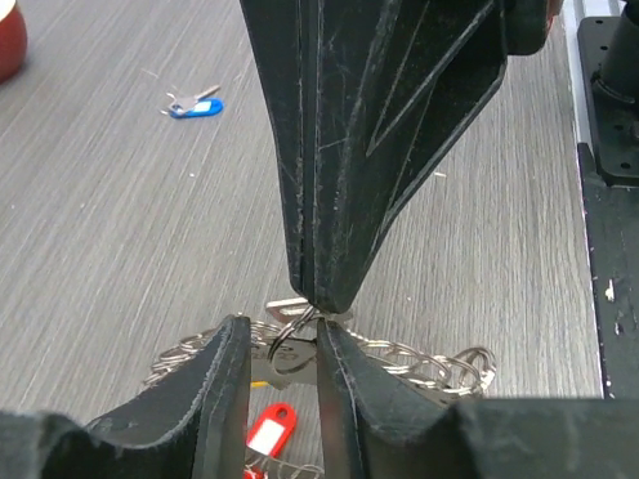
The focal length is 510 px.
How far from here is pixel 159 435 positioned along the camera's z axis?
0.063m

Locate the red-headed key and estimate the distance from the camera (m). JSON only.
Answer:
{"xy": [268, 430], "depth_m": 0.262}

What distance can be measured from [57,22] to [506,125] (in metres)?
0.520

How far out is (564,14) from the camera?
0.490 m

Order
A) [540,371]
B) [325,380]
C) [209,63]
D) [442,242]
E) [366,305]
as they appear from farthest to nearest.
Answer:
[209,63], [442,242], [366,305], [540,371], [325,380]

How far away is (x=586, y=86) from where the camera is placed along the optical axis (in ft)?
1.360

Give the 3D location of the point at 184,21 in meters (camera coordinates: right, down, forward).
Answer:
(-0.148, -0.239, 0.560)

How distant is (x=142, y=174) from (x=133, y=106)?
0.320 feet

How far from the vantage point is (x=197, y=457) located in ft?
0.214

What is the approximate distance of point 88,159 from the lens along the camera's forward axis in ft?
1.416

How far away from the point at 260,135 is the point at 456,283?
20.6 centimetres

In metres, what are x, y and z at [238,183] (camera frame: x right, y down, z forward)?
(-0.063, -0.043, 0.393)

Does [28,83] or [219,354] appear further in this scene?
[28,83]

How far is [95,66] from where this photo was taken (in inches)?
20.59

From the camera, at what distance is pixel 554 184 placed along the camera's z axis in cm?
36.2

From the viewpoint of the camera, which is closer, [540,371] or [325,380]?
[325,380]

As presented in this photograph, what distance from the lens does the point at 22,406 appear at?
0.961 feet

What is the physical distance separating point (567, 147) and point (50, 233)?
0.395 meters
